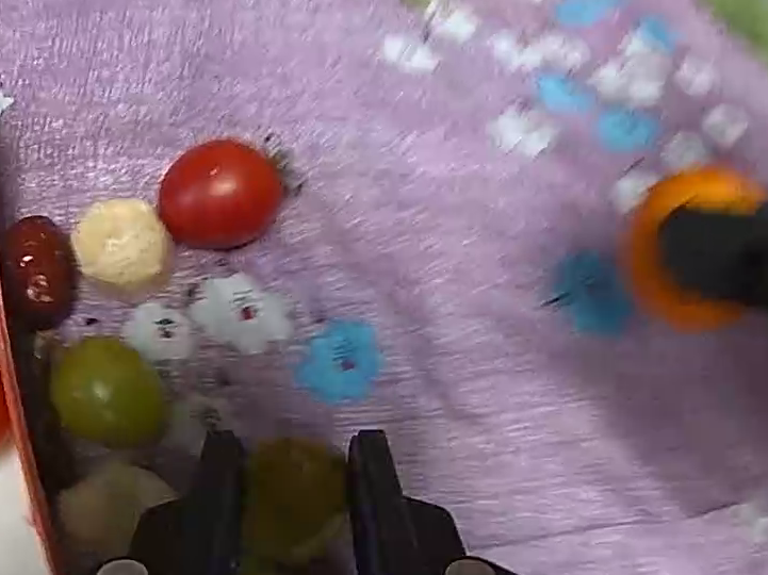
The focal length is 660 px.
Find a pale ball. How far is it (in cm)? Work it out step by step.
Pixel: (121, 246)
Edges: (80, 267), (163, 225)
Span in pixels = sqrt((163 - 80)^2 + (267 - 225)^2) = 93 px
Physical span ≈ 2.4 cm
Distance from the camera = focal length * physical span / span in pixels = 660 * 2.4 / 93 = 17.0 cm
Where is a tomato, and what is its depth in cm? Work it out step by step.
Pixel: (217, 193)
Edges: (163, 224), (279, 166)
Span in pixels = sqrt((279 - 163)^2 + (224 - 166)^2) = 130 px
Physical span ≈ 3.4 cm
Distance from the camera = focal length * physical span / span in pixels = 660 * 3.4 / 130 = 17.3 cm
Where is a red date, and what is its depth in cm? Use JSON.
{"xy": [36, 273], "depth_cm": 16.2}
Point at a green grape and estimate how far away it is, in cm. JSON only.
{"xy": [292, 502], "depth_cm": 12.2}
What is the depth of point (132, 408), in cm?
14.5
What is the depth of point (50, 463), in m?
0.14
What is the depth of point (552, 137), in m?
0.21
